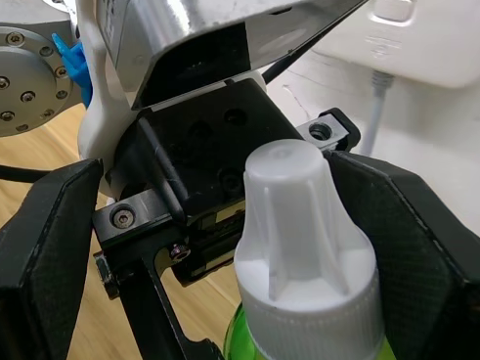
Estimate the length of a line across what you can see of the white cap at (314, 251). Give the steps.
True size ≈ 2.7 cm
Edges: (233, 260), (373, 246)
Size in pixels = sqrt((373 - 233)^2 + (260 - 246)^2) = 141 px
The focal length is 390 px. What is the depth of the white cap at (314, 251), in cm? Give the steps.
Depth = focal length * true size / size in pixels = 390 * 2.7 / 141 = 7.5 cm
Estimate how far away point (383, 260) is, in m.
0.077
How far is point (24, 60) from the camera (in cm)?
13.6
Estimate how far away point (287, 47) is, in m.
0.101
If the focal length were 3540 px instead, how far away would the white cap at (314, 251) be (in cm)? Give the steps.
Depth = focal length * true size / size in pixels = 3540 * 2.7 / 141 = 67.8 cm
